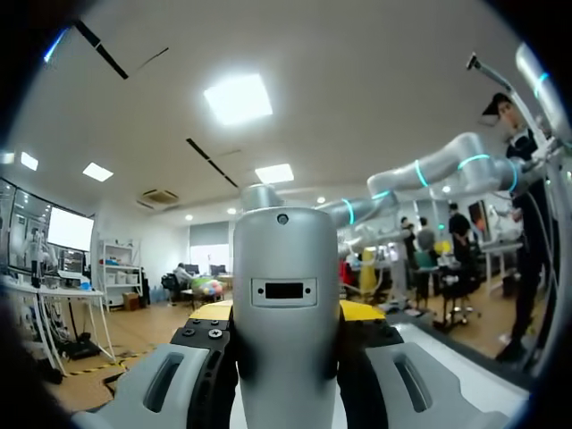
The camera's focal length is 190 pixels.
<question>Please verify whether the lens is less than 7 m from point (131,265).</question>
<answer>yes</answer>
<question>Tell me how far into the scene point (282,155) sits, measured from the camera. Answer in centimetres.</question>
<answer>Roughly 288.4 cm from the viewpoint.</answer>
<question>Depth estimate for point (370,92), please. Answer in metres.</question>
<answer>The camera is 1.645 m from point (370,92).</answer>
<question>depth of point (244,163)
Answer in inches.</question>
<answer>It's roughly 115.6 in from the lens.</answer>
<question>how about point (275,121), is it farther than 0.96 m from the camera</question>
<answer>yes</answer>
